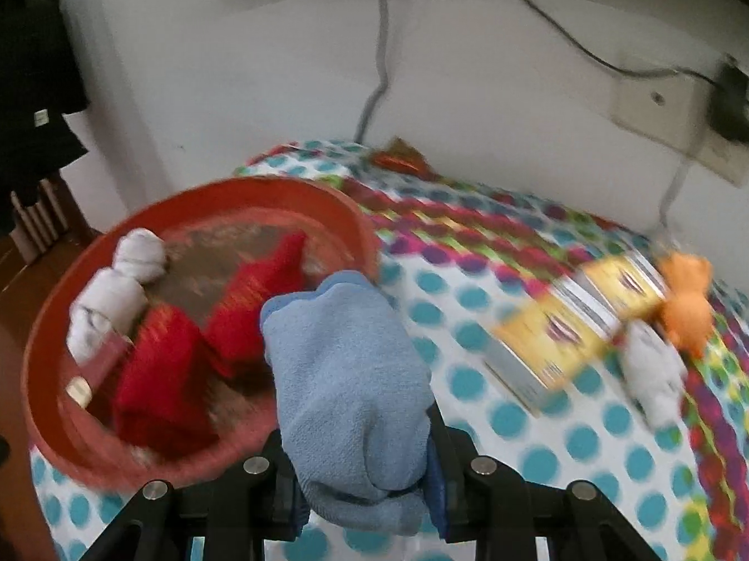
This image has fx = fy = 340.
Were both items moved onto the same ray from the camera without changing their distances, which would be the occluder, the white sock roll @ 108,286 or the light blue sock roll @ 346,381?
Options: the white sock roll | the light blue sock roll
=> the light blue sock roll
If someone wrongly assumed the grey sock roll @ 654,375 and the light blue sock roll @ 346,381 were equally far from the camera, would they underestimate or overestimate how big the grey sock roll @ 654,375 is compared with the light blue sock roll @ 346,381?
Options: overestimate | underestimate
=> underestimate
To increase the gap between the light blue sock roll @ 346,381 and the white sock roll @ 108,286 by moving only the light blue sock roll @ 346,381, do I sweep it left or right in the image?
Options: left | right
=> right
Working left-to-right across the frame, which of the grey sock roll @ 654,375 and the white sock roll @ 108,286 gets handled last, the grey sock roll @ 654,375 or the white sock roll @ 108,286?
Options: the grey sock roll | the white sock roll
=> the grey sock roll
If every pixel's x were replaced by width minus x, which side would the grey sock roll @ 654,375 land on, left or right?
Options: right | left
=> left
